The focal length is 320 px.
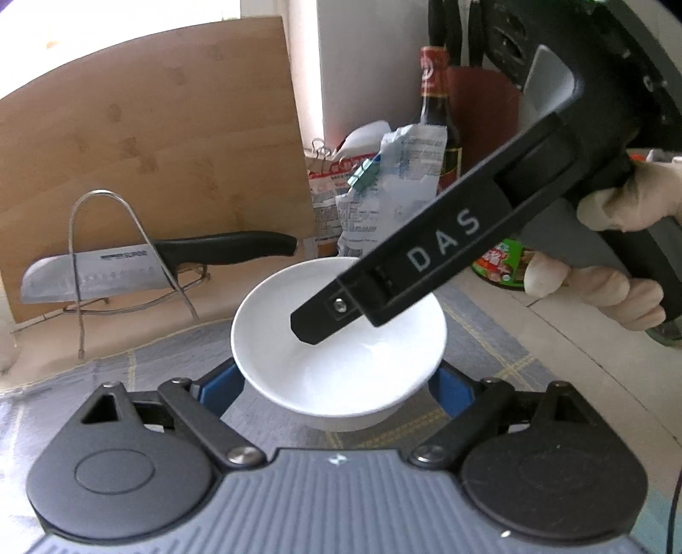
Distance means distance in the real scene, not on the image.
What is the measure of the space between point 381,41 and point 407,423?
435mm

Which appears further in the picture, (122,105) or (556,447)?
(122,105)

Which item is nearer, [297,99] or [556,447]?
[556,447]

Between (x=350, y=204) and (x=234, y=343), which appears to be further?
(x=350, y=204)

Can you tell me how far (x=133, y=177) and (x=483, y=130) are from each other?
0.391 m

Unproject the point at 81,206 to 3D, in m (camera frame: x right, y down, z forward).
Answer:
(-0.240, -0.075, 0.220)

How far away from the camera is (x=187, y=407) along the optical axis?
0.078m

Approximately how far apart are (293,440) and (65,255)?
261 millimetres

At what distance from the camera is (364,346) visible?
0.181 meters

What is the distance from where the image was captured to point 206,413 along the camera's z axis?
0.254 ft

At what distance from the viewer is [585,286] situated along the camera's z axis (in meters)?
0.107

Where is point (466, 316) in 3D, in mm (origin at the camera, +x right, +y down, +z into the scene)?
(121, 29, 282)

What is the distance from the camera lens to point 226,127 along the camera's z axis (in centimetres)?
26.2

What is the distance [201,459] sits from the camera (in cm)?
5.6

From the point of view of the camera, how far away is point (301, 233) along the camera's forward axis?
31.3cm

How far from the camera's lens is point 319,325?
121 mm

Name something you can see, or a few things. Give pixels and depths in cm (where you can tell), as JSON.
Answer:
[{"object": "white bowl", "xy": [341, 383], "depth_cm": 16.3}, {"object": "wire rack", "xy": [106, 255]}]

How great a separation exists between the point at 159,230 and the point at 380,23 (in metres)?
0.374
